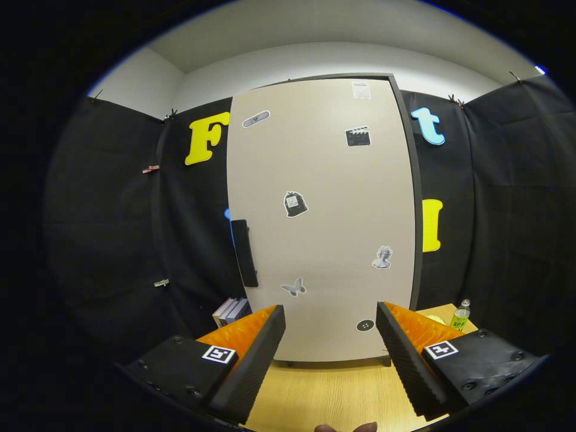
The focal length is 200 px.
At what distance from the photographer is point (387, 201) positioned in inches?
11.48

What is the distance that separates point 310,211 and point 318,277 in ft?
0.437

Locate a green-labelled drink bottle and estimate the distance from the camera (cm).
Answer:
[460,316], 35.8 cm

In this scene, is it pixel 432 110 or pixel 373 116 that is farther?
pixel 432 110

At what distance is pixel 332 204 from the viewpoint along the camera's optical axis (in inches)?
12.29

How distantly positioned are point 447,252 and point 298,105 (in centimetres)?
109.2

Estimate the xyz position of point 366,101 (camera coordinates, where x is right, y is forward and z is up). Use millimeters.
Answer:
(129, 285, 249)

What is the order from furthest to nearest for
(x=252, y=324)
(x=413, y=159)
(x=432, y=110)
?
(x=432, y=110) → (x=413, y=159) → (x=252, y=324)

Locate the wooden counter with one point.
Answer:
[330, 396]

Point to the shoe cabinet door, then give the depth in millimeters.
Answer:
[324,228], 317 millimeters

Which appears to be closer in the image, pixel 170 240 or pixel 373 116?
pixel 373 116

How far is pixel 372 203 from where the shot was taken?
29.8 centimetres

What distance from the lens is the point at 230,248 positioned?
856 millimetres

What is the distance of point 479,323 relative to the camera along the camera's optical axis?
56.0cm

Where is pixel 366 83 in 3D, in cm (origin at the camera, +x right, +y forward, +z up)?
(13.4, 28.0, 30.7)

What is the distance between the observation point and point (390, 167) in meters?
0.286

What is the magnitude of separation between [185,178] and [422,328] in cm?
103.7

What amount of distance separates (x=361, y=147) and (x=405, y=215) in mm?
154

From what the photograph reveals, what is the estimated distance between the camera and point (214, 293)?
0.856 m

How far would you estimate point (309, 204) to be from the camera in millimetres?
320
